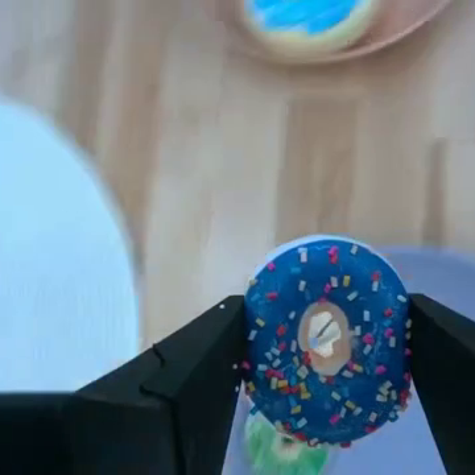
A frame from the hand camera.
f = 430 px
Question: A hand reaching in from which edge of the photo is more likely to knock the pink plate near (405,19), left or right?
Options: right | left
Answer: right

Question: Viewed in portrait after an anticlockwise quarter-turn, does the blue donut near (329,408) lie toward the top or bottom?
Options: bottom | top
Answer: top

